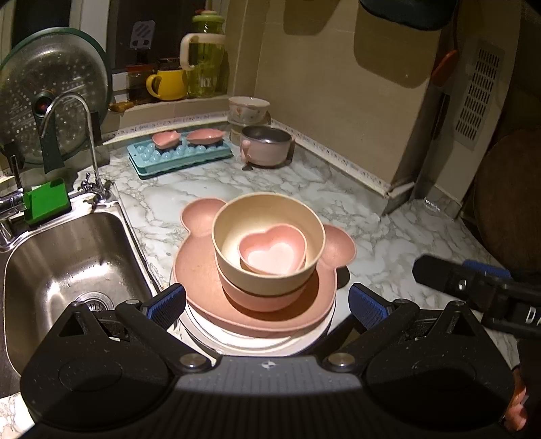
the small pink heart-shaped bowl at 272,250 camera distance (centimeters) ... 29.5
the sink at 67,257 range from camera (centimeters) ... 42.9
point-to-point distance the small pink heart-shaped bowl at 272,250–the blue ice tray at 179,157 (centimeters) ... 34.9
point 387,326 distance to camera (centimeters) ... 7.5
the blue ice tray at 179,157 depth beyond the white plate at 257,341 (centimeters) ... 26.1
estimated depth of the marble worktop at 355,203 (centimeters) ... 54.1
Distance (the pink bear-eared plate at 199,270, the marble worktop at 355,203) (centimeters) ... 37.9
the pink bear-eared plate at 199,270 distance from lens (centimeters) ... 30.9
